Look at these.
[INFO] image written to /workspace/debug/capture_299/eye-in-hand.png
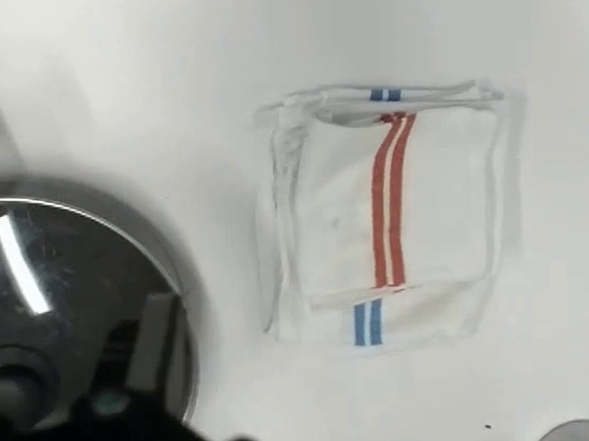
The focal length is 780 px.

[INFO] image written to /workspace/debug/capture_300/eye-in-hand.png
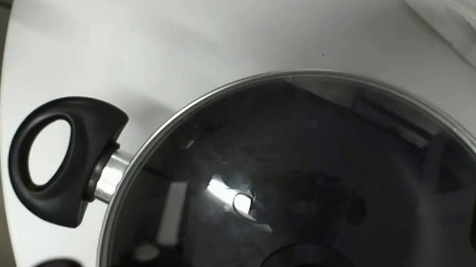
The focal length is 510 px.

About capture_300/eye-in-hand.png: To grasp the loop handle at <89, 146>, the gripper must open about 5cm.
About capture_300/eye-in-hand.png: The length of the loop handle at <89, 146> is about 8cm.
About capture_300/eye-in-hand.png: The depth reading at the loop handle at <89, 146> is 30cm.
